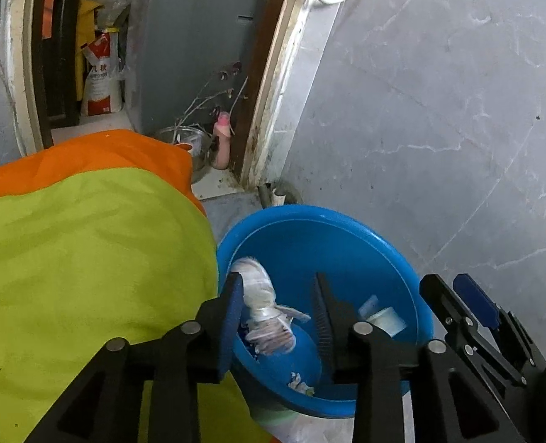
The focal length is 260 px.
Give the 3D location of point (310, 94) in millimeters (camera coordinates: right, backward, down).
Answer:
(121, -738, -405)

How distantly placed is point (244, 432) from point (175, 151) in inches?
10.15

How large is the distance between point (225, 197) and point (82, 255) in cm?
82.1

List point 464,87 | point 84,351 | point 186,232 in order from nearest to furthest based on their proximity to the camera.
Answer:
point 84,351 < point 186,232 < point 464,87

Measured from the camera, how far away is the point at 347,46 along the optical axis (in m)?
0.563

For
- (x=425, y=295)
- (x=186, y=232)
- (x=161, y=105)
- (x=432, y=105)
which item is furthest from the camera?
(x=161, y=105)

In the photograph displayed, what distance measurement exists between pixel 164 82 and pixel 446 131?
0.932 meters

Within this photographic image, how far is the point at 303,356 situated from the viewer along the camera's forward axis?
1.446 ft

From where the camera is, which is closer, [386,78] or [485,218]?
[485,218]

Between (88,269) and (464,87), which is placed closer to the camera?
(88,269)

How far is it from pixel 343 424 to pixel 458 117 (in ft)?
2.347

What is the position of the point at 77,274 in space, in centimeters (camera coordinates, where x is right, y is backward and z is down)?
(-10.2, -10.2, 2.9)

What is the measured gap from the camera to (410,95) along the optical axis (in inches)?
18.52

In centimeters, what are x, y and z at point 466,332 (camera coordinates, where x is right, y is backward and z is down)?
(10.7, -10.0, 6.3)

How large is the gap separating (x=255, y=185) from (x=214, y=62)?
534mm

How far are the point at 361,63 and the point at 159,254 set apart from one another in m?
0.670

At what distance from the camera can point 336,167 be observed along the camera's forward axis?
73.2 centimetres

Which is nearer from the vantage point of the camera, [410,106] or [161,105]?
[410,106]

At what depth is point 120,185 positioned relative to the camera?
0.506ft

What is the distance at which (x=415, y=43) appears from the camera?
40.5cm

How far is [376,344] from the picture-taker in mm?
68

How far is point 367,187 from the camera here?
2.145 feet

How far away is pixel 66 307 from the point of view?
0.089 meters
